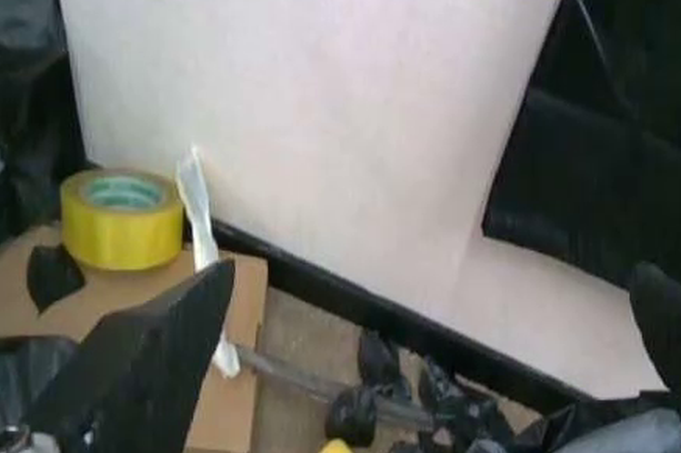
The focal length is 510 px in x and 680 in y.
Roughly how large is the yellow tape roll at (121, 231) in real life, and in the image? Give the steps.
True span ≈ 11.1 cm
Opposite edges: (121, 170), (121, 270)
Span in the image = 270 − 170 = 100 px
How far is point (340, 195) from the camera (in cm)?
56.4
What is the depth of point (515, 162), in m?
0.451
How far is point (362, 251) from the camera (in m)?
0.601
